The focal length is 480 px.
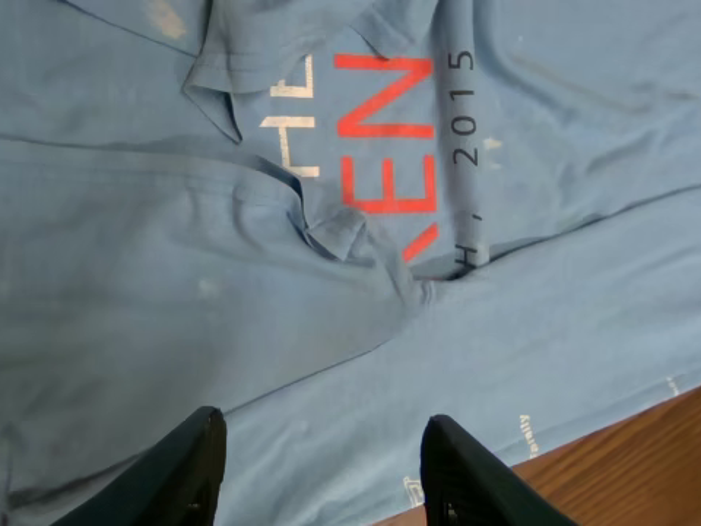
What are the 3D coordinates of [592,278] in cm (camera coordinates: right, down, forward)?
(15.9, 1.0, 31.9)

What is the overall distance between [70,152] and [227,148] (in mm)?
69

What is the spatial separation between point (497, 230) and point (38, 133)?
0.24 meters

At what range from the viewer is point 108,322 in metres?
0.22

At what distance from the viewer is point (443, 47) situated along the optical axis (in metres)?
0.26

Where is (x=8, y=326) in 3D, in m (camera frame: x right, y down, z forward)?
(-0.154, 0.028, 0.204)

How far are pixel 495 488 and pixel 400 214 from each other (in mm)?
210

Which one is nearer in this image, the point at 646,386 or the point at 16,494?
the point at 16,494

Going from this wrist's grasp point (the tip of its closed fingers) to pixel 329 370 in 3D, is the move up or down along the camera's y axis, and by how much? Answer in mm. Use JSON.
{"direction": "down", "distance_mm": 25}

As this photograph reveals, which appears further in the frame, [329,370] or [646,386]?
[646,386]

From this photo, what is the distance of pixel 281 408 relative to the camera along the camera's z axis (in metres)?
0.25

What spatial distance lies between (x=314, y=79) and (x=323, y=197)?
6.0cm

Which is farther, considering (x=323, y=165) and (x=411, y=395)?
(x=411, y=395)

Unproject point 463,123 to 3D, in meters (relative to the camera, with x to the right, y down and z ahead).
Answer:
(0.064, -0.079, 0.273)

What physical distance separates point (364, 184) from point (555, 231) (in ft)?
0.44

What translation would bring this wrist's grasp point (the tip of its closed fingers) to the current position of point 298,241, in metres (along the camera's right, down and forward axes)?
(-0.022, -0.045, 0.153)

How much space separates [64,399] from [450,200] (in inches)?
8.83

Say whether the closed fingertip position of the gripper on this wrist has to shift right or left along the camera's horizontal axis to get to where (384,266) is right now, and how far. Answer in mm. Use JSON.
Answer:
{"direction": "right", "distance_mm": 24}

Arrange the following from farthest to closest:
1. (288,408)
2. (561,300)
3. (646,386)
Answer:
(646,386) → (561,300) → (288,408)

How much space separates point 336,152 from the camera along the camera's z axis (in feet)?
0.82

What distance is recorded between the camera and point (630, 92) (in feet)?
1.03

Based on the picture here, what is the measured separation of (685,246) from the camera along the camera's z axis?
0.35 metres

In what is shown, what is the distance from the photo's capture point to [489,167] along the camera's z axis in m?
0.28

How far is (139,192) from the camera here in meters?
0.22

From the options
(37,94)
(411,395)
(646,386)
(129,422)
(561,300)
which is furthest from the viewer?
(646,386)

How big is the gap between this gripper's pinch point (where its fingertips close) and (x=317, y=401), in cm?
17.1

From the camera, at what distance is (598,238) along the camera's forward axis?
316 millimetres
